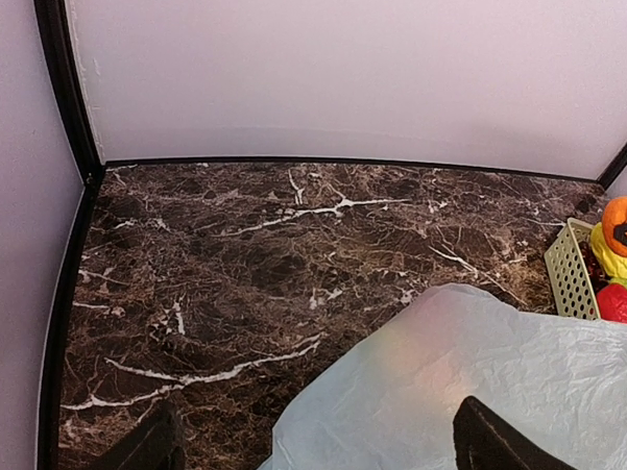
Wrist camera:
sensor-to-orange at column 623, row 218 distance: 33.1 centimetres.
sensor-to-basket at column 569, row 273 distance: 42.9 centimetres.
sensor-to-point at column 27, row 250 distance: 31.7 centimetres.
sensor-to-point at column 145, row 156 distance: 51.4 centimetres.
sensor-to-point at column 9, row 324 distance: 26.4 centimetres.
